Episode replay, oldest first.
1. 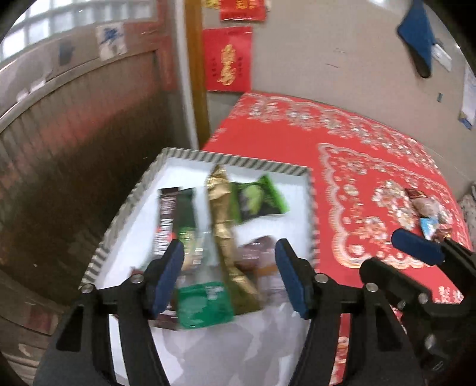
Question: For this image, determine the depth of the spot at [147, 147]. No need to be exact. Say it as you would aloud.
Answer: forty-eight centimetres

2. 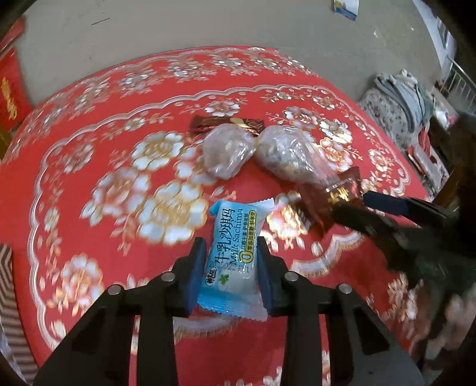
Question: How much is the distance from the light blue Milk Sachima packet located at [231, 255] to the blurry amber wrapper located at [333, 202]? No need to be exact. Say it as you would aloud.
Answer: nine centimetres

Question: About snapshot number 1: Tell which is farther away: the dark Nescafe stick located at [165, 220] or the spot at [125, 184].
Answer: the spot at [125, 184]

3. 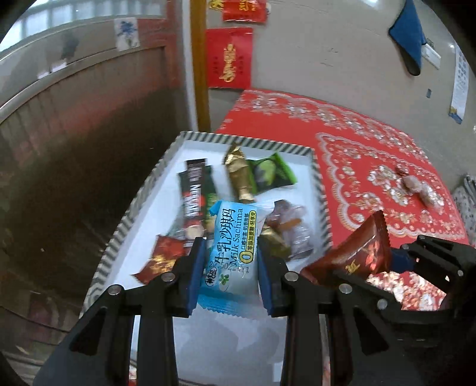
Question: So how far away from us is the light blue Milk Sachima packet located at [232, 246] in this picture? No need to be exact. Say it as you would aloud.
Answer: eleven centimetres

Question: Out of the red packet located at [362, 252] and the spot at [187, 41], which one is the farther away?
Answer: the spot at [187, 41]

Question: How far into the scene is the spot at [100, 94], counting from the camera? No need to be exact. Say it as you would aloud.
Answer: twenty-six centimetres

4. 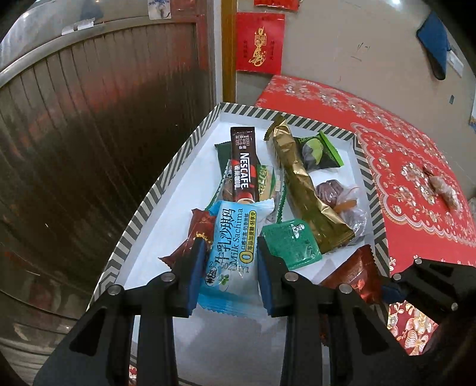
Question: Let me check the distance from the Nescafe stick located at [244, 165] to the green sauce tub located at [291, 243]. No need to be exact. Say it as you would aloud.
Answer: eight centimetres

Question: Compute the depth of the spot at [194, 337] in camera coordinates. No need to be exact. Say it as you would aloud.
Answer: eleven centimetres

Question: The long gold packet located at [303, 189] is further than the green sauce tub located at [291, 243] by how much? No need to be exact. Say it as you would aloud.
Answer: two centimetres

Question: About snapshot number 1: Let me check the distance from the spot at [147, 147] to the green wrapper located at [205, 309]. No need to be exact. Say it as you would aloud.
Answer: forty-seven centimetres

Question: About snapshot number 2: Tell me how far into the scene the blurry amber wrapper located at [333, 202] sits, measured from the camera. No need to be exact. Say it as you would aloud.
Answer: thirteen centimetres

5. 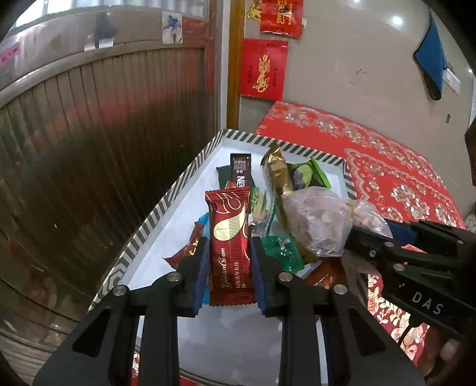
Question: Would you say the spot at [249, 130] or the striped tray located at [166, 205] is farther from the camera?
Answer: the spot at [249, 130]

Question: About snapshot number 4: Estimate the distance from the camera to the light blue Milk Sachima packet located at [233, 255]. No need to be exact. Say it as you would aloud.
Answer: ten centimetres

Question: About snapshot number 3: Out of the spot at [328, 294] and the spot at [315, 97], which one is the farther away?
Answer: the spot at [315, 97]

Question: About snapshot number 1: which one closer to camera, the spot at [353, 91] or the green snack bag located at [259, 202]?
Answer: the green snack bag located at [259, 202]

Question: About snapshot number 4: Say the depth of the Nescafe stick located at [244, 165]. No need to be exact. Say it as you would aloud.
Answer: seventeen centimetres

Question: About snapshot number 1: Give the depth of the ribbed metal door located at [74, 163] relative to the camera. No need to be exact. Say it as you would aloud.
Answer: twenty-six centimetres

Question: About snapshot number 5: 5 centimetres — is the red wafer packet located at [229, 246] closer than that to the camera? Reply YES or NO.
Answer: NO

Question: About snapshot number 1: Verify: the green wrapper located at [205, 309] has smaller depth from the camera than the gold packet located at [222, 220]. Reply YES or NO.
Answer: YES

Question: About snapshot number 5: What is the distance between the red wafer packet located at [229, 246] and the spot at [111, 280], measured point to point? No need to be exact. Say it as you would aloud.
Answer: eleven centimetres

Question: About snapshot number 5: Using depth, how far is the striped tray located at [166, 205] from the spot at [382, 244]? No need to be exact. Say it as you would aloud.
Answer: twenty centimetres

